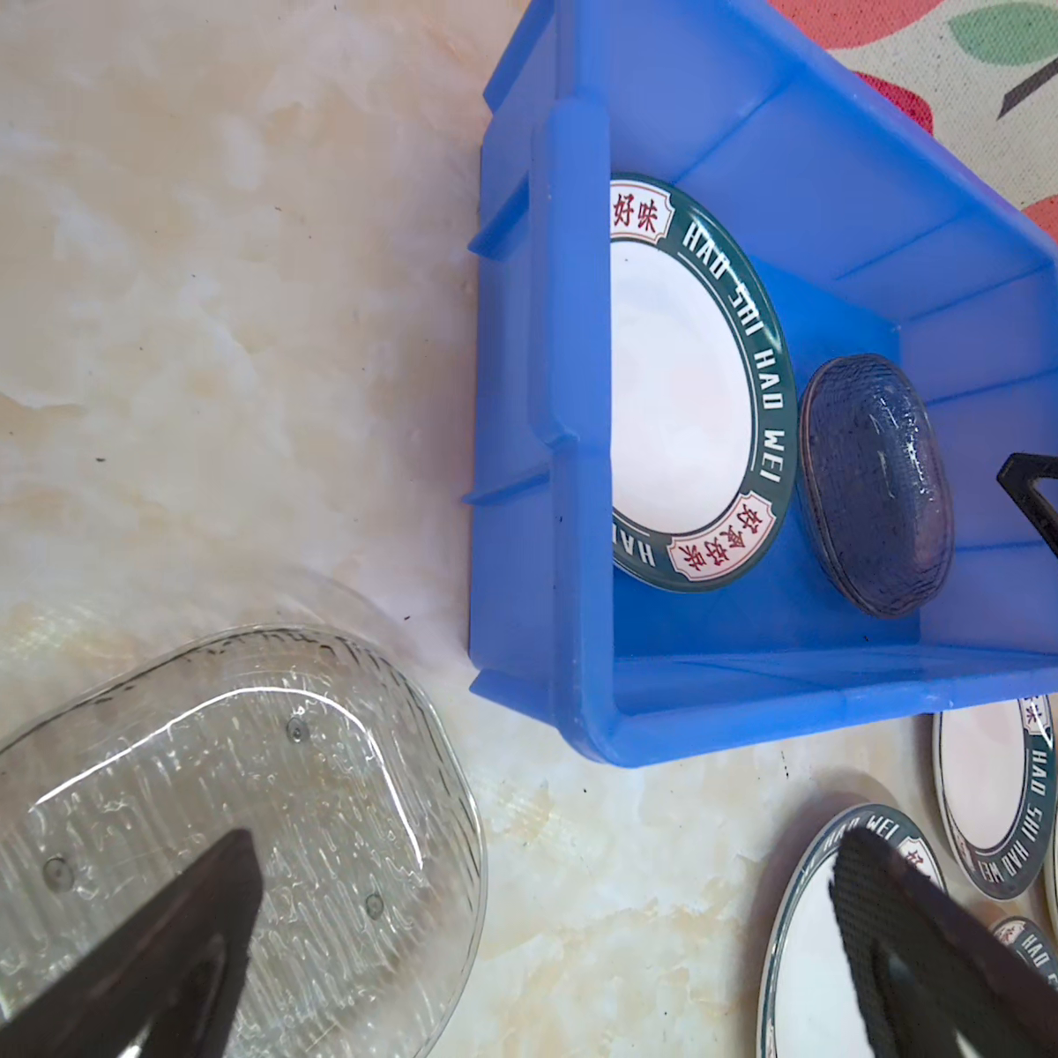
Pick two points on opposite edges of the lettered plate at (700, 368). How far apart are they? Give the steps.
Real size ≈ 17.9 cm
Edges: (703, 209), (705, 590)
Apparent size = sqrt((705 - 703)^2 + (590 - 209)^2) = 381 px
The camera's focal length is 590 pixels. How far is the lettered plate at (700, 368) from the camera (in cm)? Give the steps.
Depth = focal length * real size / apparent size = 590 * 17.9 / 381 = 27.7 cm
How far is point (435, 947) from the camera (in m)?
0.213
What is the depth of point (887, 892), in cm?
8.0
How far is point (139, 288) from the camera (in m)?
0.186
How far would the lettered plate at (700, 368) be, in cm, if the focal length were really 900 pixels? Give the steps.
Depth = focal length * real size / apparent size = 900 * 17.9 / 381 = 42.3 cm
